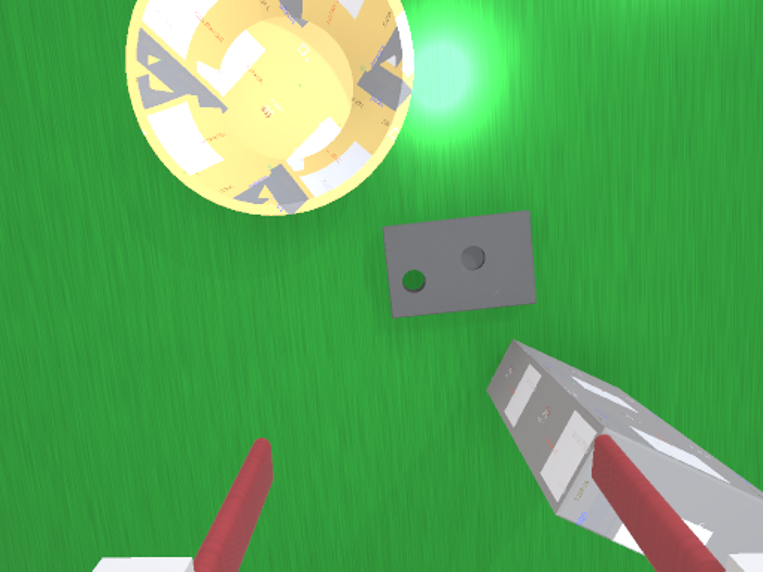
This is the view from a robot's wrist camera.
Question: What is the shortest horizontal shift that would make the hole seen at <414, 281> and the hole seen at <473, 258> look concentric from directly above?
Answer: 31 millimeters.

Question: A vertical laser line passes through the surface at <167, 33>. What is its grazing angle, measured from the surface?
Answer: 38°.

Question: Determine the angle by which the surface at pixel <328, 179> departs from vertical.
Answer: 38°.

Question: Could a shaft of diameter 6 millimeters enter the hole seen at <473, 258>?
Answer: Yes.

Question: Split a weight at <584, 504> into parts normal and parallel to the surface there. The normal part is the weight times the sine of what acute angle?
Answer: 90°.

